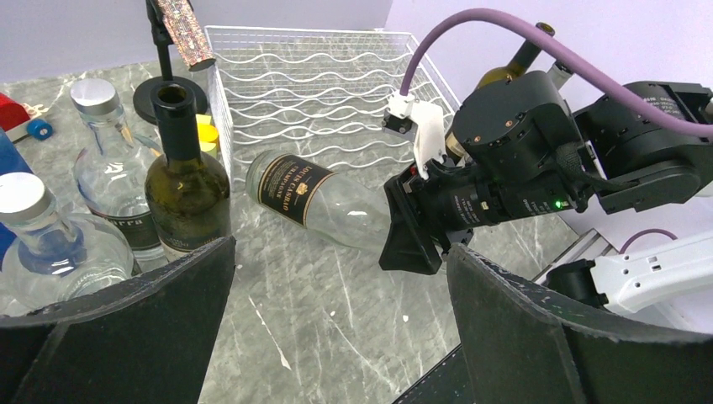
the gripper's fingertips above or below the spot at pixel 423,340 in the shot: above
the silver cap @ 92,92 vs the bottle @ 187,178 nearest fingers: bottle
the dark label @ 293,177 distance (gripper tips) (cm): 29.1
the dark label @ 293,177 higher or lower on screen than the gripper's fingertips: higher
